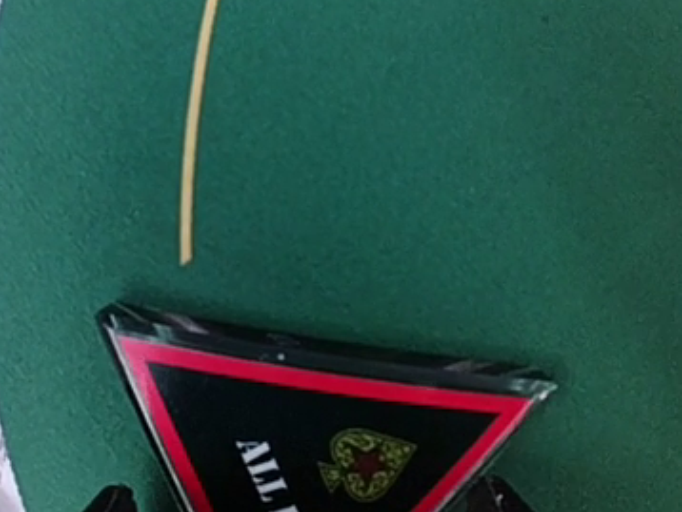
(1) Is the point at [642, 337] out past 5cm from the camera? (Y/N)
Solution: Y.
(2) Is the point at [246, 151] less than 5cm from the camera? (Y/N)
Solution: N.
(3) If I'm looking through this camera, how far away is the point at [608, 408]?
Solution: ~10.4cm.
